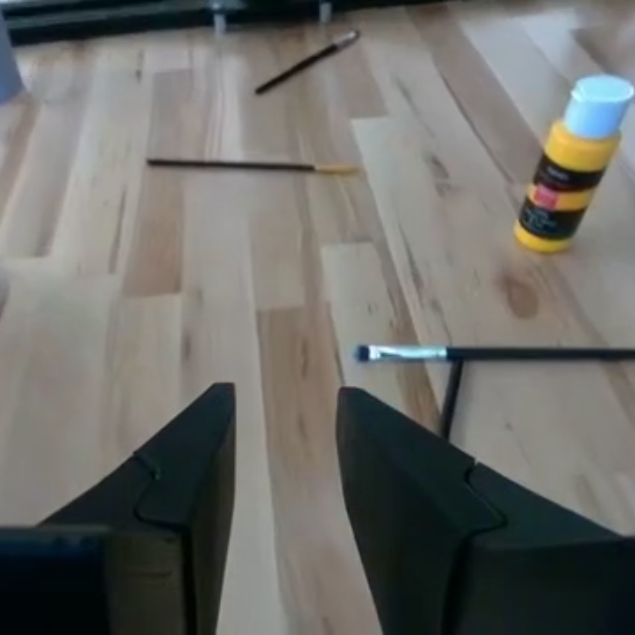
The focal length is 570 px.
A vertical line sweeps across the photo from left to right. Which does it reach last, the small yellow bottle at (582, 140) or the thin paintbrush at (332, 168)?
the small yellow bottle

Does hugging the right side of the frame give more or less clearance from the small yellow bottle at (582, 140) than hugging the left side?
less

